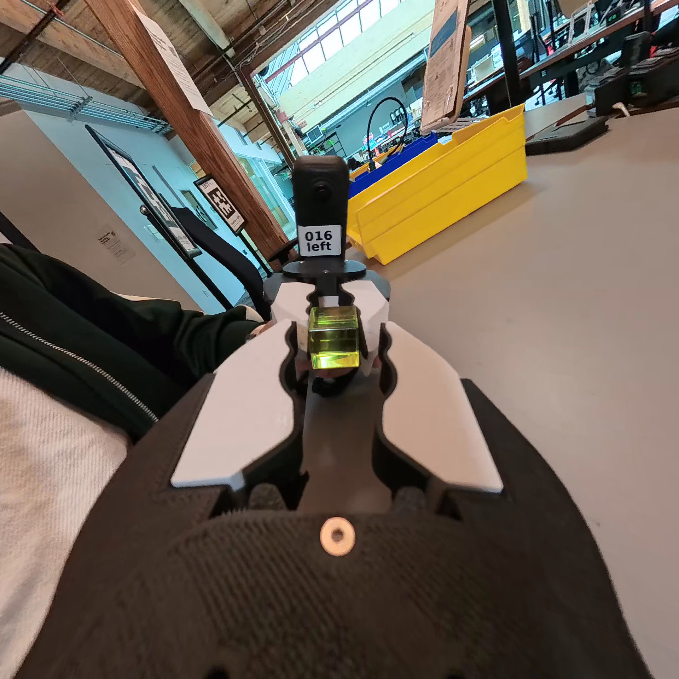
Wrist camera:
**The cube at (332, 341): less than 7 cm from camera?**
No.

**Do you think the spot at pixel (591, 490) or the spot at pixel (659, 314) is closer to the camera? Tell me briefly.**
The spot at pixel (591, 490), it seems.

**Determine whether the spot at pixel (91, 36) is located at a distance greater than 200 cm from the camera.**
Yes.

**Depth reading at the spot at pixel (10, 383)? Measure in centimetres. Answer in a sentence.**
I'd estimate 22.8 cm.

